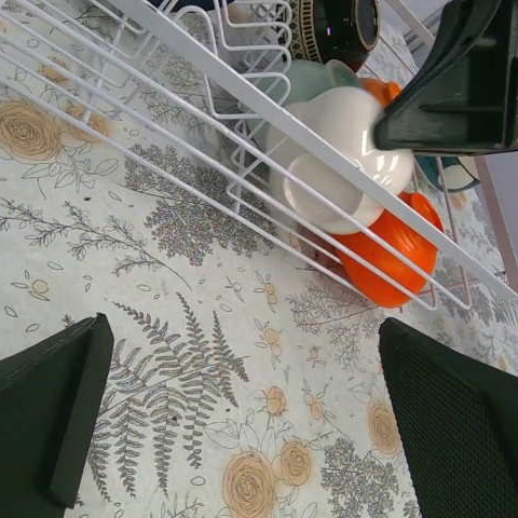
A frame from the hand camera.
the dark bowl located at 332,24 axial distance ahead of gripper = 32 cm
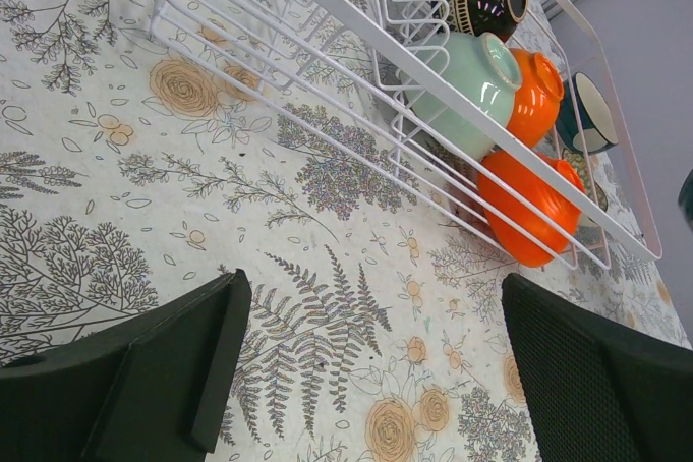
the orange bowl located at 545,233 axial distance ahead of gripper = 15 cm
